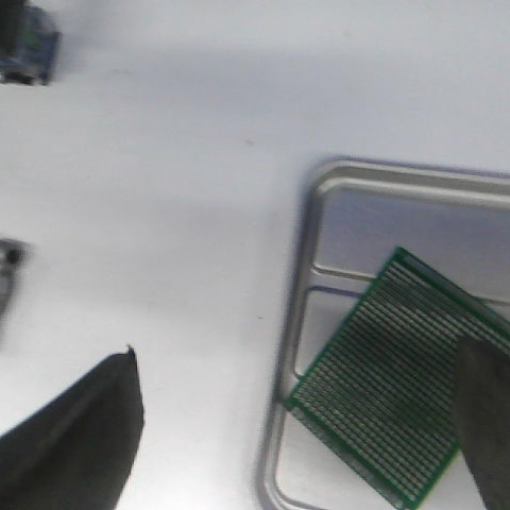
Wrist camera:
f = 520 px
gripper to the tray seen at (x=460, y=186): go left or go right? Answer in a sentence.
Measured against the claw, the tray seen at (x=460, y=186) lies right.

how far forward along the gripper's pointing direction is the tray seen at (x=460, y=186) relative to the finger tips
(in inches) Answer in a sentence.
The forward offset of the tray seen at (x=460, y=186) from the gripper's fingertips along the approach axis is 4 inches.

